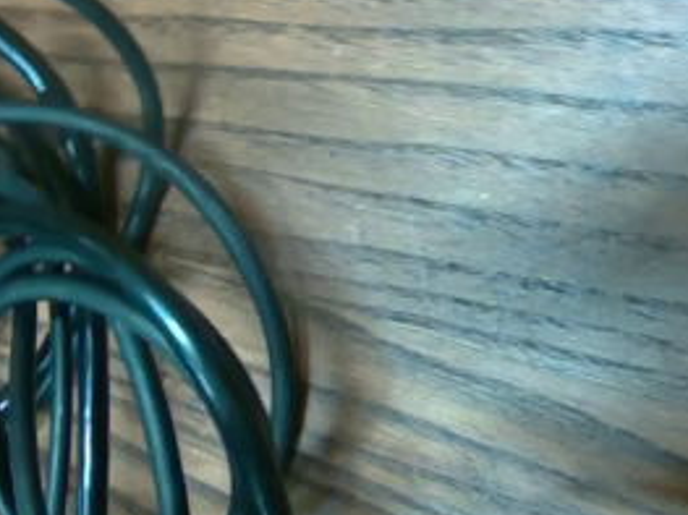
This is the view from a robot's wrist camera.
Query: What's the distance to the surface at 409,108 from the camera position?
(A) 12.8 centimeters (B) 7.0 centimeters (C) 23.3 centimeters
Result: A
Query: What's the distance to the surface at 163,492 from the camera position?
(A) 6.6 centimeters (B) 3.6 centimeters (C) 1.9 centimeters (D) 12.4 centimeters
Result: D
Query: Quick one: depth of the surface at 341,490?
(A) 13.3 centimeters (B) 4.0 centimeters (C) 7.3 centimeters (D) 2.2 centimeters
Result: A
Query: So how far away from us is the surface at 663,380 in this picture?
(A) 62.1 centimeters (B) 35.4 centimeters (C) 20.2 centimeters (D) 11.5 centimeters
Result: D
Query: Depth estimate for the surface at 430,484, please.
(A) 35.7 centimeters (B) 18.0 centimeters (C) 25.3 centimeters (D) 12.8 centimeters
Result: D
Query: Please estimate how far the surface at 119,226 lies from the surface at 315,367.
(A) 9.1 centimeters (B) 2.0 centimeters (C) 1.0 centimeters (D) 4.3 centimeters
Result: D
Query: Report the point-to-point distance between the surface at 341,490 and the surface at 163,492.
Result: 2.8 centimeters
Query: How much distance separates the camera from the surface at 315,367?
(A) 3.8 centimeters (B) 7.2 centimeters (C) 13.5 centimeters (D) 2.0 centimeters
Result: C
